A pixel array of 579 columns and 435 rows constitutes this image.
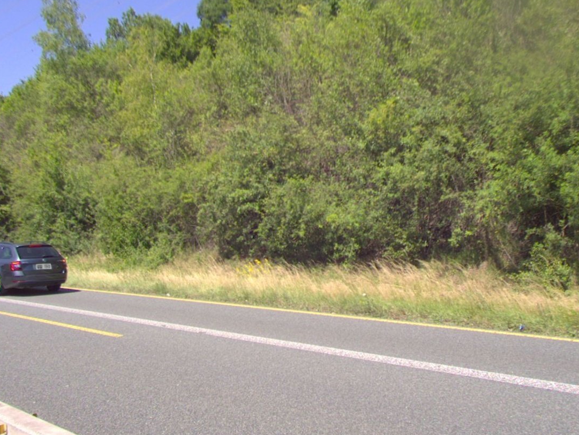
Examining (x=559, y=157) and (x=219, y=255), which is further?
(x=219, y=255)

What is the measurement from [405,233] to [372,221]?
89cm

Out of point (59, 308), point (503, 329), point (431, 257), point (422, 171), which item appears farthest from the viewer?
point (431, 257)

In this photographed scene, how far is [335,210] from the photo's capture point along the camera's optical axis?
15.7 meters

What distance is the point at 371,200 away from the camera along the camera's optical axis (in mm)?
13720

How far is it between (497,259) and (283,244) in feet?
20.9

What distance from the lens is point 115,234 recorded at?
21.3 metres

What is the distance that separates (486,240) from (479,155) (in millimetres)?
1972

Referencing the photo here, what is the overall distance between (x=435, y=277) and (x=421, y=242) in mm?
2557

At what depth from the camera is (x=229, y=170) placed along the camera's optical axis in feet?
64.0

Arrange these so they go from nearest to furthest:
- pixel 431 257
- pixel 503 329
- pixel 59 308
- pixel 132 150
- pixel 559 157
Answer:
1. pixel 503 329
2. pixel 559 157
3. pixel 59 308
4. pixel 431 257
5. pixel 132 150

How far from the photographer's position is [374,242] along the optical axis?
50.6 feet

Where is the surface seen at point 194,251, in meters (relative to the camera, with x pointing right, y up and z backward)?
(-3.47, -1.20, -19.31)

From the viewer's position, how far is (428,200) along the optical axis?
13.1m

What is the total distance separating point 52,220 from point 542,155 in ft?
71.0

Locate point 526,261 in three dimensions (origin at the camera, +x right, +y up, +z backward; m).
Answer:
(5.20, -0.94, -11.83)

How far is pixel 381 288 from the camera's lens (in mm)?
11142

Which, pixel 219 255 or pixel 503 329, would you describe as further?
pixel 219 255

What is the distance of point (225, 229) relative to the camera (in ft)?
57.0

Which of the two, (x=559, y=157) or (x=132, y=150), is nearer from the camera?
(x=559, y=157)

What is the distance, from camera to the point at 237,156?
18755 mm

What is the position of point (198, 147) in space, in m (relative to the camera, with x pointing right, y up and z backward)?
(-4.01, 3.01, -23.61)

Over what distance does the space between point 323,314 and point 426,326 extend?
2.27 metres
